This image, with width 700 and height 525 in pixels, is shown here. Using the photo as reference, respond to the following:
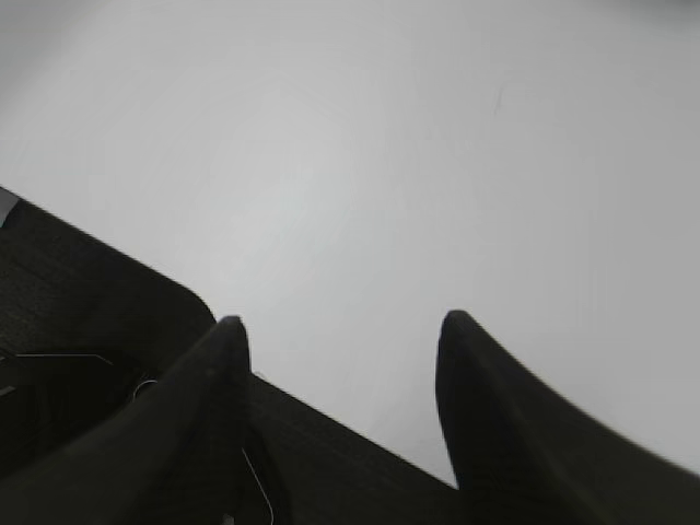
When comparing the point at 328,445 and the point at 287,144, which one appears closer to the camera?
the point at 287,144

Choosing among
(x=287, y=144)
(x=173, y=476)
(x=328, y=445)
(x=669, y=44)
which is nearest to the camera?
(x=173, y=476)

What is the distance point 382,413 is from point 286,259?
0.106 meters

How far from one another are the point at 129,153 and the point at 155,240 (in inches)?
2.44

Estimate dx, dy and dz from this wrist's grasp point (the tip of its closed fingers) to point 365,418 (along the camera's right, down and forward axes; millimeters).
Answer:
(9, 73, 179)

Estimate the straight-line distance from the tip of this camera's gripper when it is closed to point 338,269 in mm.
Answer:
205

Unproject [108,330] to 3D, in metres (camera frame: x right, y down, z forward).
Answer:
(-0.449, 0.163, 0.996)

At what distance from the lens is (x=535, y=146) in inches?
14.05

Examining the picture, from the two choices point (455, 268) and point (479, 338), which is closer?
point (479, 338)

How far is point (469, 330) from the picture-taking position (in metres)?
0.106

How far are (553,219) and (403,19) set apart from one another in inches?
6.97

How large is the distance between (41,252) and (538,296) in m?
1.008

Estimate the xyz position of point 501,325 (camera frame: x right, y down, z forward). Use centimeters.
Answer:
(8.8, 4.9, 31.8)

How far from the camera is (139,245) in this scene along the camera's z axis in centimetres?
32.6

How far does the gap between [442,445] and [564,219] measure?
0.159 metres

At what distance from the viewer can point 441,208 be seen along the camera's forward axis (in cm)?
34.1

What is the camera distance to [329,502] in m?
0.930

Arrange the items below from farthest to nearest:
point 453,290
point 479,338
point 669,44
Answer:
point 669,44 → point 453,290 → point 479,338

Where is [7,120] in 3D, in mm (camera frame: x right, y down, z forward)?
(-223, -78, 349)

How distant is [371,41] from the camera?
1.242ft

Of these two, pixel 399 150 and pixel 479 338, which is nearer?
pixel 479 338

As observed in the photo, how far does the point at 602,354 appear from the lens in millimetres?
315

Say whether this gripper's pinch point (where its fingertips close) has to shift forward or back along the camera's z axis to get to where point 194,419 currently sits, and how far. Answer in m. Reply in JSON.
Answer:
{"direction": "back", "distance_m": 0.041}

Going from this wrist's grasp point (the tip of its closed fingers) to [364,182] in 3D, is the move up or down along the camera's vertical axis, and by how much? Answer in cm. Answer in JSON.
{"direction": "up", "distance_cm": 6.4}

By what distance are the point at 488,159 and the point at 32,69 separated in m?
0.309

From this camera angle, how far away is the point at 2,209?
103.9 centimetres

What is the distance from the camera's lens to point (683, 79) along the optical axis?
0.378m
